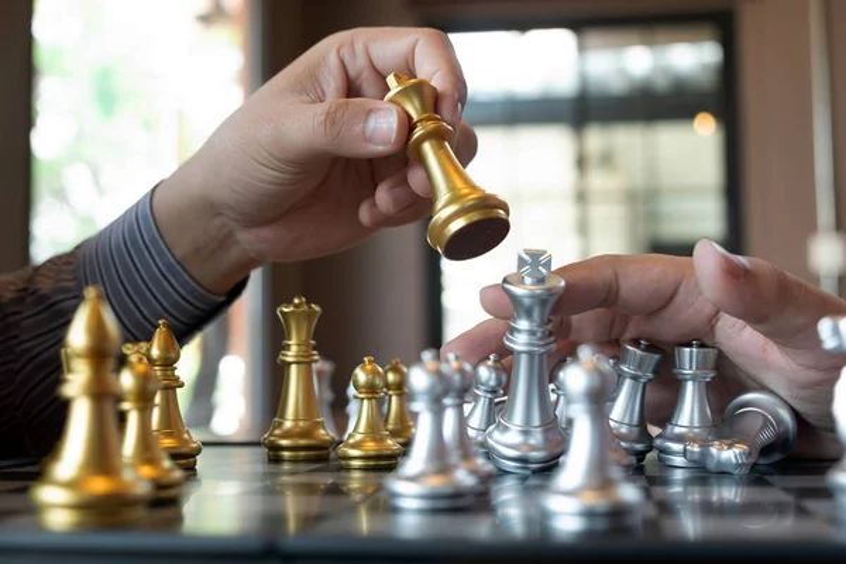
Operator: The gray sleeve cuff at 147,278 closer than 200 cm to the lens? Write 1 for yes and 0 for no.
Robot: 1
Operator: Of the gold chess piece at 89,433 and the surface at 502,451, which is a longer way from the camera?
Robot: The surface at 502,451, it's more distant.
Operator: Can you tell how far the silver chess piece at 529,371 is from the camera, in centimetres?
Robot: About 48.4 cm.
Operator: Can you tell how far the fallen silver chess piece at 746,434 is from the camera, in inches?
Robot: That's 20.3 in.
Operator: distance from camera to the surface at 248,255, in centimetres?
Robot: It's roughly 72.6 cm from the lens.
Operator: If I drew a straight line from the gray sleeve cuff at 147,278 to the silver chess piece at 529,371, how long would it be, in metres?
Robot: About 0.271 m apart.
